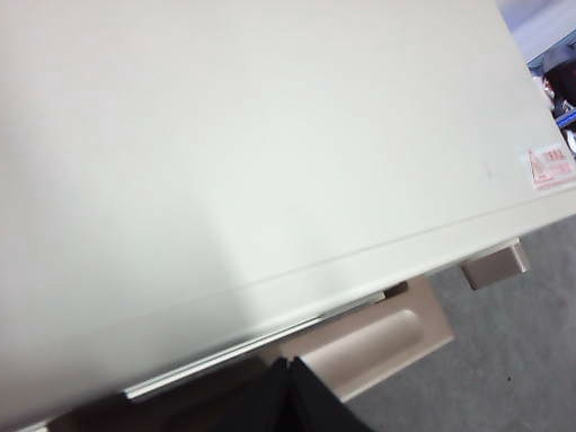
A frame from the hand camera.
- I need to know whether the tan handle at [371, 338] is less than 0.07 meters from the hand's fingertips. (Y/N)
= Y.
